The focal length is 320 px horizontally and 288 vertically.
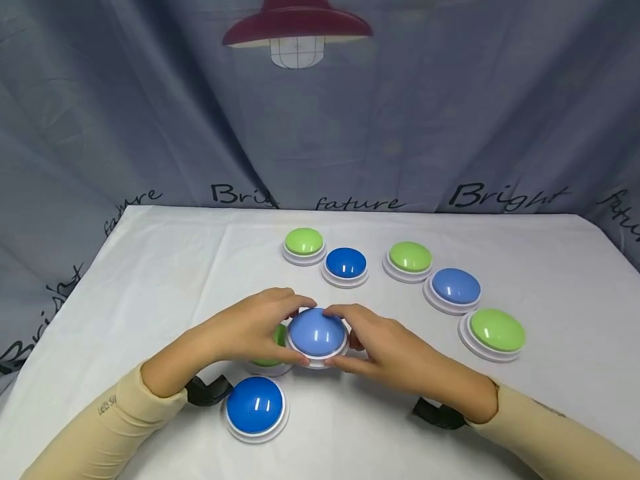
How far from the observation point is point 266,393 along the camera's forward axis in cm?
42.5

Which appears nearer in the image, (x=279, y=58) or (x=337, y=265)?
(x=279, y=58)

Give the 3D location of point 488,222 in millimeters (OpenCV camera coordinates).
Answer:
(349, -40, 703)

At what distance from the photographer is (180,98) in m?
0.492

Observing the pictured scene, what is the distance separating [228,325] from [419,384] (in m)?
0.211

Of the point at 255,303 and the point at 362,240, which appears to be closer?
the point at 255,303

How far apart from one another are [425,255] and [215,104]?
18.26 inches

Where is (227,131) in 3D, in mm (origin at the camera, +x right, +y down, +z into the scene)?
(-165, -213, 546)

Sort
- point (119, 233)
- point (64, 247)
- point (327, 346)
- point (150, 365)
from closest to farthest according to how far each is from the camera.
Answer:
point (150, 365) → point (327, 346) → point (64, 247) → point (119, 233)

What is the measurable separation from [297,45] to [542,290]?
1.874ft

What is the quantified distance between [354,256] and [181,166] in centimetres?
39.5

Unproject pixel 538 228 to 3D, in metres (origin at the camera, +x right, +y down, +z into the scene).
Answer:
(0.433, -0.026, 0.681)

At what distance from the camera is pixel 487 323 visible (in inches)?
19.47

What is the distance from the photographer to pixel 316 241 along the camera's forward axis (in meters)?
0.618

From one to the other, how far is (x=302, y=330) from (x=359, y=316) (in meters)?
0.087

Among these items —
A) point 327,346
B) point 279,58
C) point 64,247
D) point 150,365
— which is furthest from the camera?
point 64,247

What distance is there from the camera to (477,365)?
1.591ft

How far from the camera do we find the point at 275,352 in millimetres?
375

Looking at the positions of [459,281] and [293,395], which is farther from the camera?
[459,281]

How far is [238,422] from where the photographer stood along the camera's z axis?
39.7cm

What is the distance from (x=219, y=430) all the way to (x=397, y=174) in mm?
560

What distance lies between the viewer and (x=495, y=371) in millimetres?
480

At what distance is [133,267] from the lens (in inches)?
22.90
